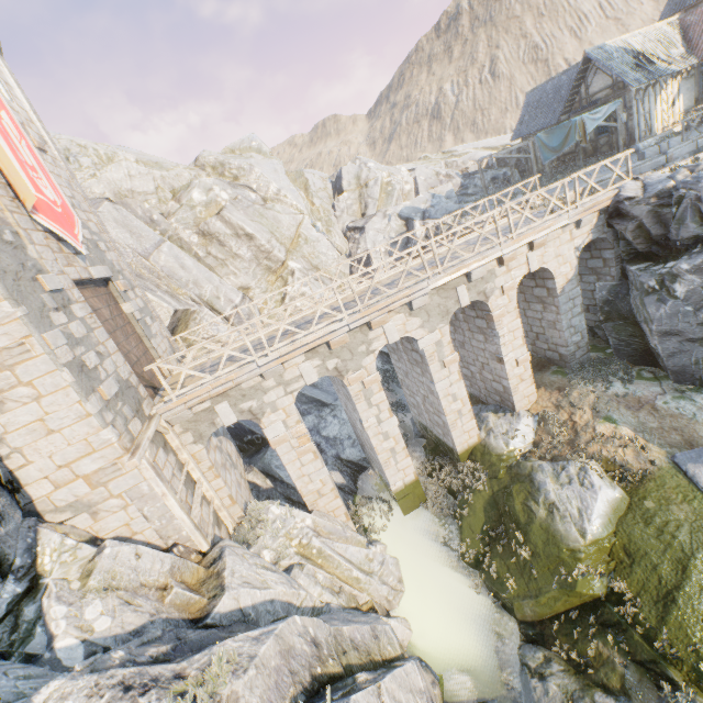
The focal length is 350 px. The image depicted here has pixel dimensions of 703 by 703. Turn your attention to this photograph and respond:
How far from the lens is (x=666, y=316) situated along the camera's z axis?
11.9m

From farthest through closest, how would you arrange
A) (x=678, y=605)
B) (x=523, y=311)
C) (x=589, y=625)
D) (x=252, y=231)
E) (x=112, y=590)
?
(x=252, y=231) > (x=523, y=311) > (x=589, y=625) > (x=678, y=605) > (x=112, y=590)

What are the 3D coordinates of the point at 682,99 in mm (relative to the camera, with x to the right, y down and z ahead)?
(20522, -15621, 21781)

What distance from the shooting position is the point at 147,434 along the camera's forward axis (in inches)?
340

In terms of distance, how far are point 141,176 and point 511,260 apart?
23.0 m

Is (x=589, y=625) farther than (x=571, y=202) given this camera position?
No

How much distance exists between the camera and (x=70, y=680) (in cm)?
434

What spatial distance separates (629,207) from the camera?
12.4m

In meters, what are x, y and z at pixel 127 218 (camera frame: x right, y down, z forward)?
(-12.27, -7.33, 19.30)

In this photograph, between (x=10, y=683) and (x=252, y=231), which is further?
(x=252, y=231)

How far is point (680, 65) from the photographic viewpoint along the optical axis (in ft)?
67.9

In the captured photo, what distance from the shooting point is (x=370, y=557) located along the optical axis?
1133 cm

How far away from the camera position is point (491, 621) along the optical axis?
32.3 feet

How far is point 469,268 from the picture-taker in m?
11.9

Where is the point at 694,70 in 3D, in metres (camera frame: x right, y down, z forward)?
(20.98, -17.15, 21.48)

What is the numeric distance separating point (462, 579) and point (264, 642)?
7.61 meters

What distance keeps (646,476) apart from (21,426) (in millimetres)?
15986

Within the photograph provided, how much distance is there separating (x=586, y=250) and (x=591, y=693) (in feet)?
48.4

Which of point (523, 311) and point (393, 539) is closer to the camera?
point (393, 539)

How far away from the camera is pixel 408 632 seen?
10203mm

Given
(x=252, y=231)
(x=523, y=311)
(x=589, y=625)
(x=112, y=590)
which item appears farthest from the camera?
(x=252, y=231)

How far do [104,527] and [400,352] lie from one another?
434 inches

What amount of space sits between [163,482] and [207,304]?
13.9 meters
